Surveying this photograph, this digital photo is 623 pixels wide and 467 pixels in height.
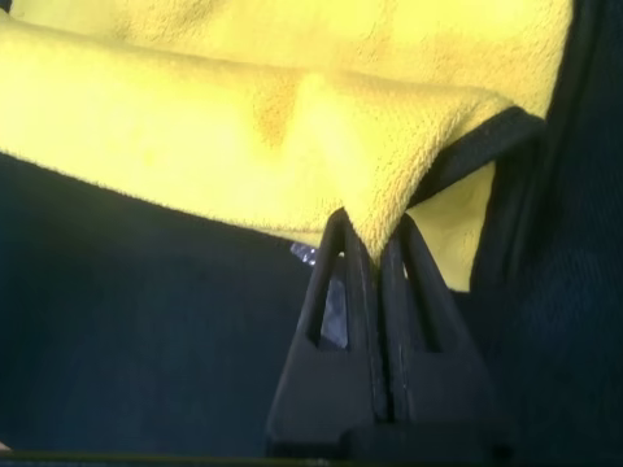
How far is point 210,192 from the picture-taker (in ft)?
0.511

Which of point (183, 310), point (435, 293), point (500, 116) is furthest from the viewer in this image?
point (183, 310)

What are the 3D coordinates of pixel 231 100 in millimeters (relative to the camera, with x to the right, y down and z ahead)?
(-28, -47, 152)

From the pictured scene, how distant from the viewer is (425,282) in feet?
0.307

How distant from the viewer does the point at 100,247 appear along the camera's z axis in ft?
0.778

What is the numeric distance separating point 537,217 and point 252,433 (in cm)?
16.7

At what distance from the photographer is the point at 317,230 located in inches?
5.47

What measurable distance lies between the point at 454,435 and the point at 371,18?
0.155 metres

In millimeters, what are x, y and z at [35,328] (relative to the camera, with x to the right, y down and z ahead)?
(-165, 57, 259)

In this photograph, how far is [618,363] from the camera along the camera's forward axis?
0.152 metres

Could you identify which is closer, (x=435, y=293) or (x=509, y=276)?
(x=435, y=293)

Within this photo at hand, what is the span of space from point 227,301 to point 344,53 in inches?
4.98

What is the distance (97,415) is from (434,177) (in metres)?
0.236

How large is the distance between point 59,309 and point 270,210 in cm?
17.7

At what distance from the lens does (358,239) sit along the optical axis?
10.6 centimetres

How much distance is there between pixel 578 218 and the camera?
155 mm

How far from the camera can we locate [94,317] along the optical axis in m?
0.242

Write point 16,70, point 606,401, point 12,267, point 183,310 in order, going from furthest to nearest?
point 12,267
point 183,310
point 16,70
point 606,401

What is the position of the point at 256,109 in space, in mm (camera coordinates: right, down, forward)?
(-19, -43, 149)

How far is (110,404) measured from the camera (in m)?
0.242

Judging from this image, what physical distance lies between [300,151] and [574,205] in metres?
0.107

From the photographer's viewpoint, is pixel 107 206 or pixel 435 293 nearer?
pixel 435 293

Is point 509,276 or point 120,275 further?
point 120,275
